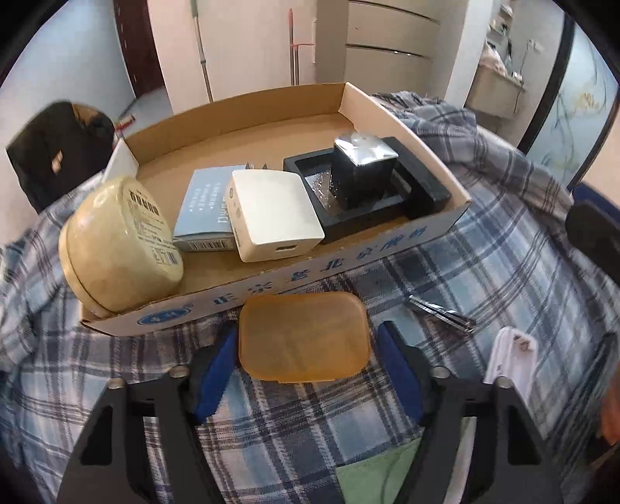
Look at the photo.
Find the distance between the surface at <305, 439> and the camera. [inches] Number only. 3.7
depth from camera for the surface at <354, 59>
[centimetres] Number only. 79.5
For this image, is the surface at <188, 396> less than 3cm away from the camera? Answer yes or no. No.
